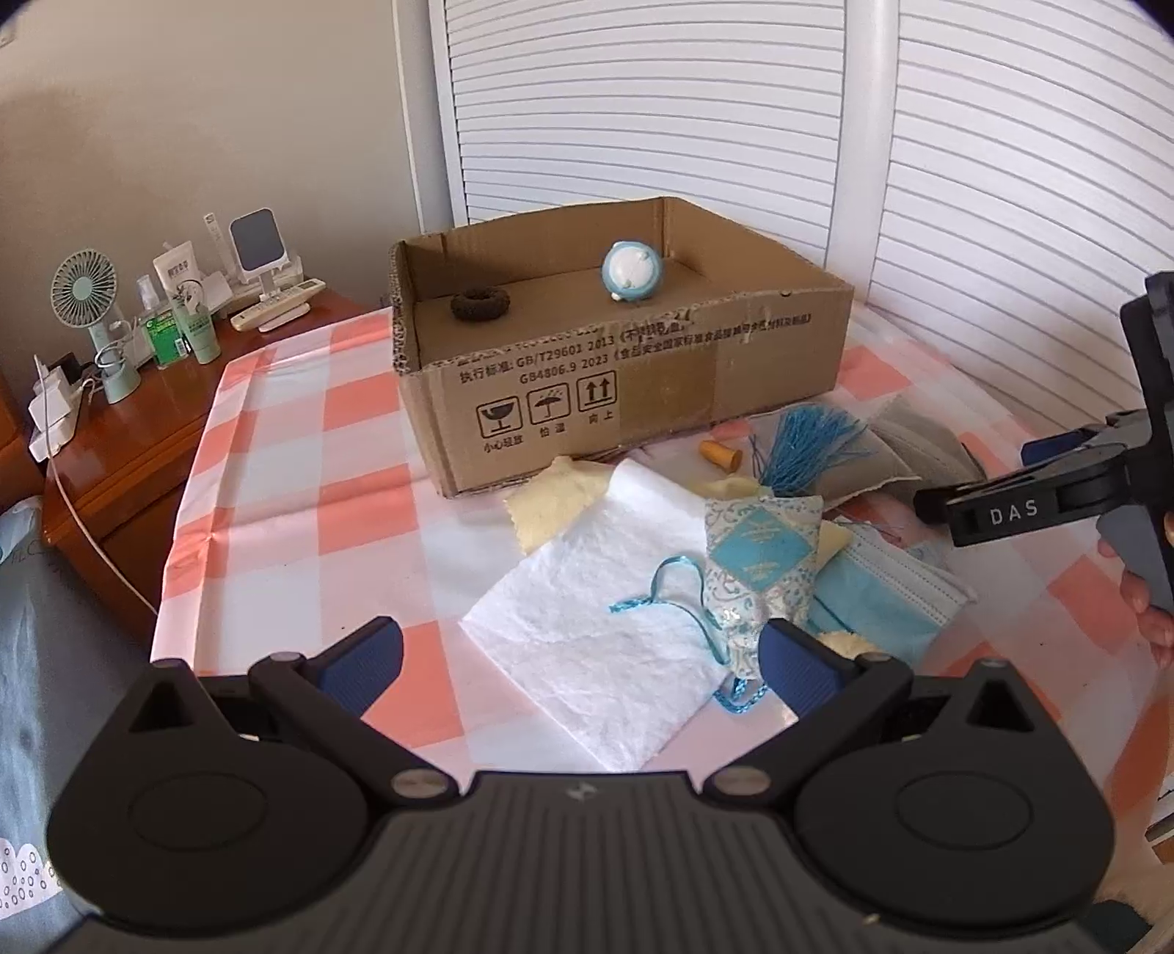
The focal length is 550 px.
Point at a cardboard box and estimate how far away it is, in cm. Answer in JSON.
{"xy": [646, 397], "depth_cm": 27.5}
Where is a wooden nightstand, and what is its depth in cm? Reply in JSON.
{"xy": [140, 441], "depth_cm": 44.9}
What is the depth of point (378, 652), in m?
0.12
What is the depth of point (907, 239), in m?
0.40
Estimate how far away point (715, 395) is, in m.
0.29
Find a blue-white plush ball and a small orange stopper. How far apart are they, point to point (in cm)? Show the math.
Blue-white plush ball: pixel (633, 270), depth ≈ 37.6 cm
Small orange stopper: pixel (721, 456), depth ≈ 28.0 cm
Difference in the image plane ≈ 14.8 cm
Depth difference = 37.6 - 28.0 = 9.6 cm
Straight-line distance = sqrt(difference in the image plane^2 + depth difference^2) = sqrt(14.8^2 + 9.6^2) = 17.6 cm
